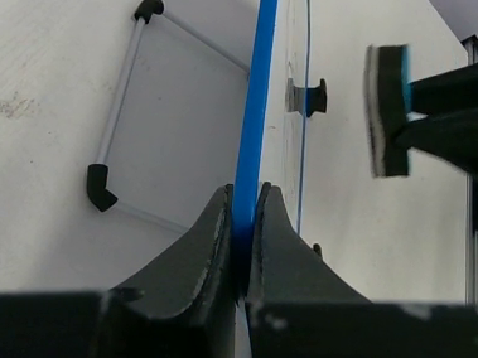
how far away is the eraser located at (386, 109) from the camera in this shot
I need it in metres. About 0.24 m.
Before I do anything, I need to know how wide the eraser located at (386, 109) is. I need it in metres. About 0.02 m.
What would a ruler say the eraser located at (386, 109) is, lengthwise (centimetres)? About 7 cm.
